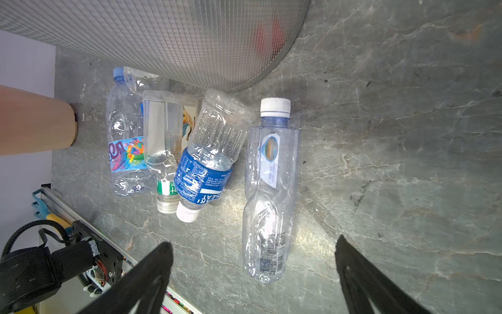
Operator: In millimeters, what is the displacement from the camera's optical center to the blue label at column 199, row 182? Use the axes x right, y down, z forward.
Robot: (-62, 33, 201)
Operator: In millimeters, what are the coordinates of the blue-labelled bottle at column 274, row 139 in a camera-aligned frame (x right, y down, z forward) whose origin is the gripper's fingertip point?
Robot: (22, -62, 81)
